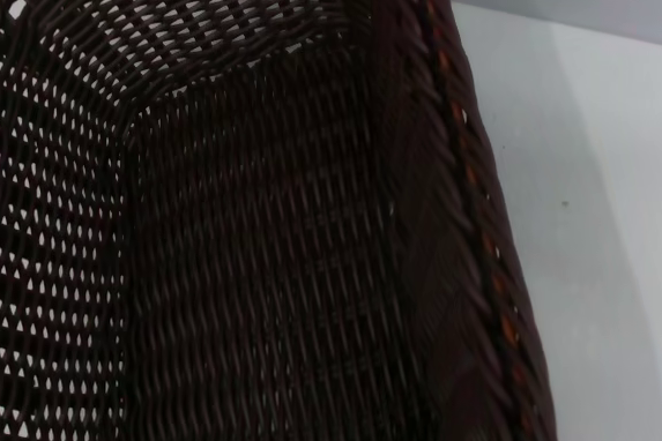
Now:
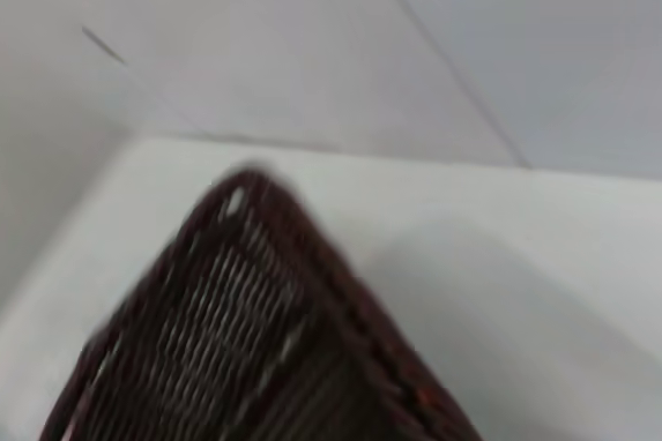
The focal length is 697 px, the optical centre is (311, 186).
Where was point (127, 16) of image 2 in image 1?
out of view
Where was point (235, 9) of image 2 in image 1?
out of view
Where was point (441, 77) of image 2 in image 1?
out of view
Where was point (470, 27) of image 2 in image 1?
out of view
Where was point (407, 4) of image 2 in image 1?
out of view
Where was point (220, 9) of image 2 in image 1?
out of view
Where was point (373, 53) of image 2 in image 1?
out of view
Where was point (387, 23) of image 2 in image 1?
out of view
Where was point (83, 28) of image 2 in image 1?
out of view
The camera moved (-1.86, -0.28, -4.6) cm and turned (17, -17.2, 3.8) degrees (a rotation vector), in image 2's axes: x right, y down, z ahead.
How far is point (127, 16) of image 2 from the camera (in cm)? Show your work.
In image 1: out of view, so can't triangulate
Estimated depth ≈ 56.4 cm
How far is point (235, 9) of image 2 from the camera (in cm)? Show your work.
In image 1: out of view, so can't triangulate
Estimated depth ≈ 46.1 cm
